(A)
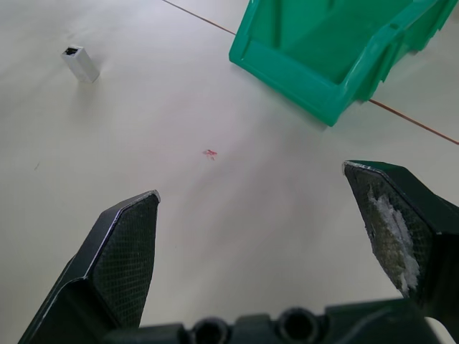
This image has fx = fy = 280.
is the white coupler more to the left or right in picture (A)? Left
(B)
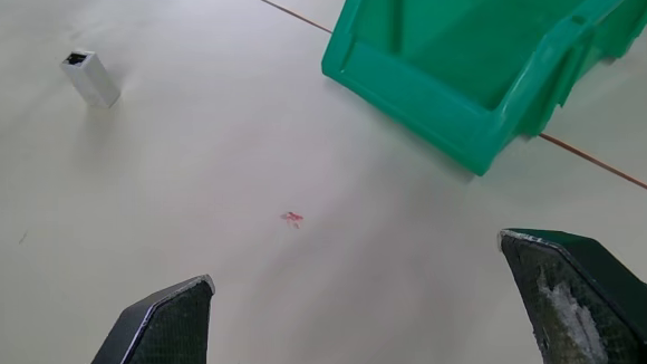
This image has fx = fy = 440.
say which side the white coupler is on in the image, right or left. Left
